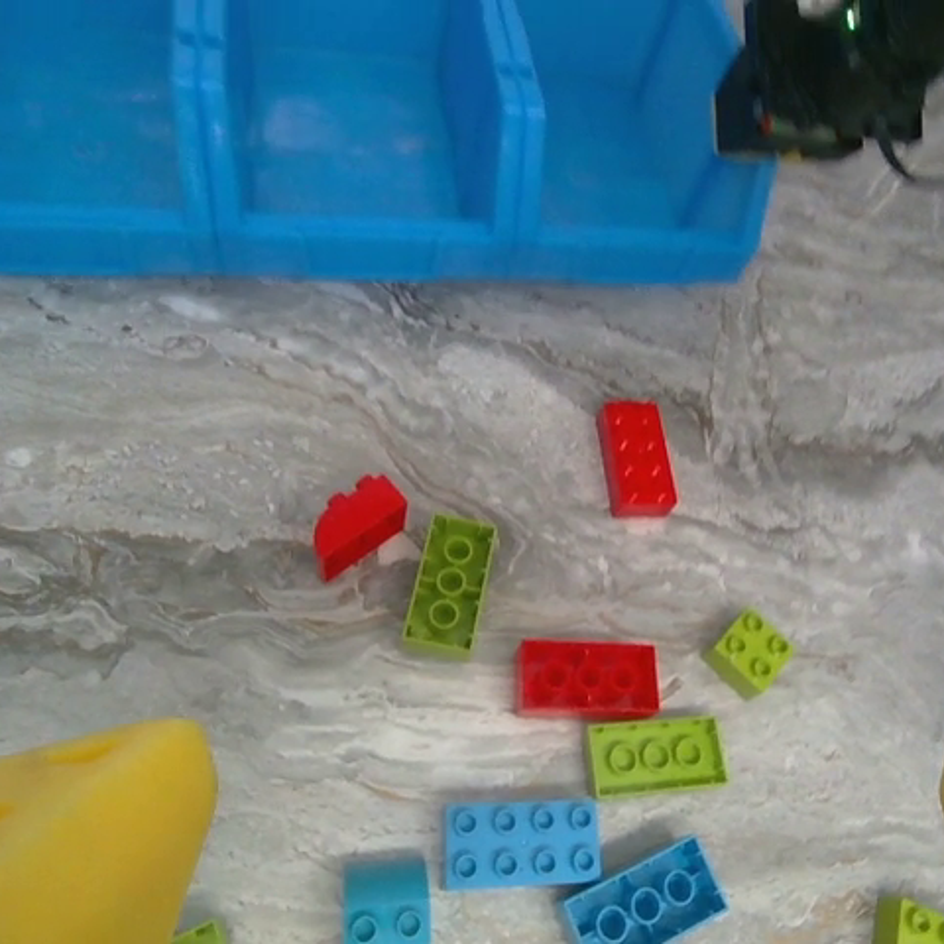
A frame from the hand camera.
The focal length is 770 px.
[request] Reading the image line by line, starting at the top like a page of text, which of the red bar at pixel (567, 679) or the small blue brick at pixel (541, 840) comes later?
[reply] the small blue brick
[request] Sweeping your gaze down the frame from its upper edge, which would you notice first, the small blue brick at pixel (541, 840) or the red bar?
[reply] the red bar
[request] If you swept your gaze across the photo from one side edge to the other, which edge, left or right, should you start from to reach the long green brick at pixel (638, 758) as late as possible?
[reply] left
